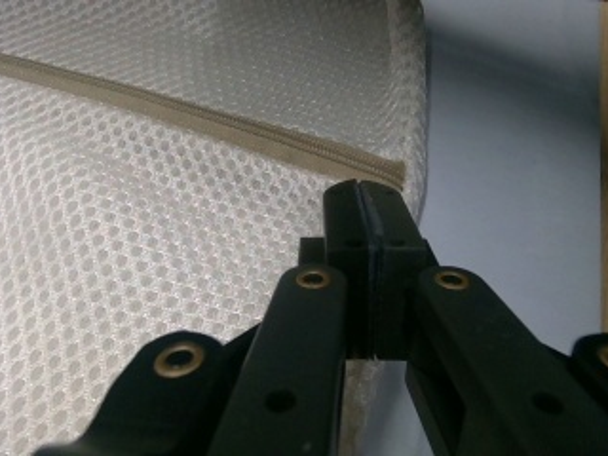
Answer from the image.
[INFO] measured depth of the surface at (304, 162): 115 millimeters
[INFO] distance camera to the surface at (415, 190): 112 millimeters
[INFO] range to the surface at (322, 56): 141 millimeters
[INFO] the surface at (94, 236) camera distance: 110 millimeters
